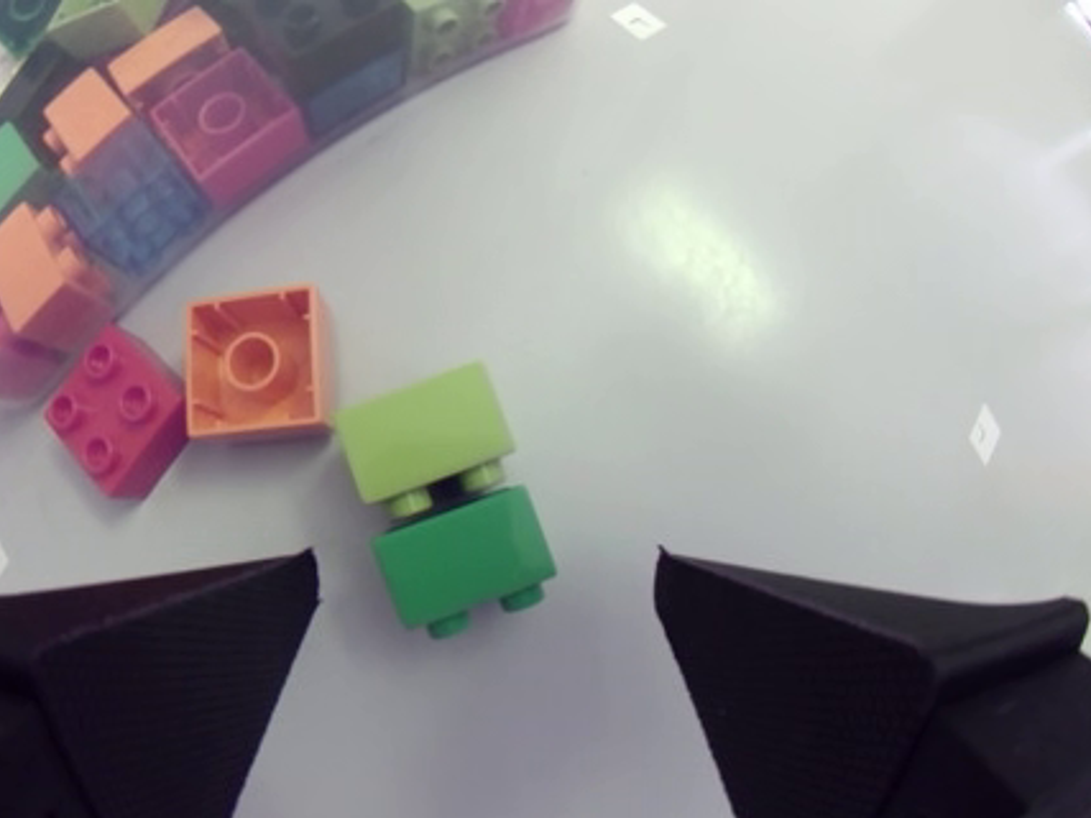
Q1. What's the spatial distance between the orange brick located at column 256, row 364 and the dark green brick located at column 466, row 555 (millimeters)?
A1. 65 millimeters

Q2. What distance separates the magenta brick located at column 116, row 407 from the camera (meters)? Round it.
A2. 0.12 meters

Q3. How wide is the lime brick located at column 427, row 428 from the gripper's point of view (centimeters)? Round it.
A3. 2 centimeters

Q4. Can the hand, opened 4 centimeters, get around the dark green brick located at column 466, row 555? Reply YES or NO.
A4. YES

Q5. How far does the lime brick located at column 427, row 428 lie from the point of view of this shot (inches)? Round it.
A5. 4 inches

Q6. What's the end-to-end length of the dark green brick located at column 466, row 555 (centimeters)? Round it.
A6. 3 centimeters

